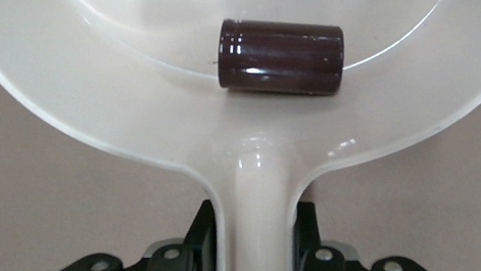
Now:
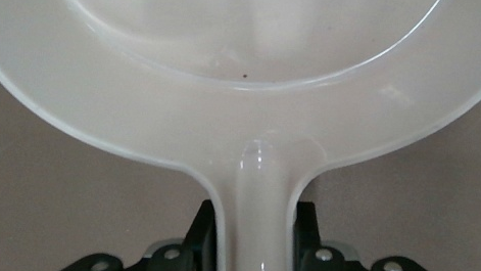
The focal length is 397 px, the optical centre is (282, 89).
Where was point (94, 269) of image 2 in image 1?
on the gripper
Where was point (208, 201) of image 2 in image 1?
on the gripper
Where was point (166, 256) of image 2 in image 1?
on the gripper
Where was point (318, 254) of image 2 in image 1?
on the gripper
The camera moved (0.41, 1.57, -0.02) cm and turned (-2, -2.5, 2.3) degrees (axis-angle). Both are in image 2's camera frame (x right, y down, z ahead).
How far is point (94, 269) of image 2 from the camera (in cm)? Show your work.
Same point in image 1: it moves with the camera, so can't triangulate
Depth ≈ 10.8 cm
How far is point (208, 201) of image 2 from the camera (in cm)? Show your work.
Same point in image 1: it moves with the camera, so can't triangulate
Depth ≈ 16.1 cm
